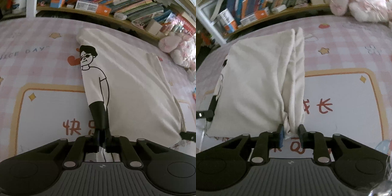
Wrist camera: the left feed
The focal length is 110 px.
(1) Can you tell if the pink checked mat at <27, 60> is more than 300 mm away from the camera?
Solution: No.
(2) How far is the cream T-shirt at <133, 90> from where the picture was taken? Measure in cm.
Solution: The cream T-shirt at <133, 90> sits about 21.0 cm away.
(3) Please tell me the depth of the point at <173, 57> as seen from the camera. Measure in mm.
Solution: The point at <173, 57> sits about 445 mm away.
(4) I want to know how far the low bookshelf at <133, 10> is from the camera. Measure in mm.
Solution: 400 mm from the camera.
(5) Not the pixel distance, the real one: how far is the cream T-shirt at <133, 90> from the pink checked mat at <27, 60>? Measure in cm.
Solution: approx 24.1 cm
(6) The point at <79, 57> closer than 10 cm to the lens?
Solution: No.
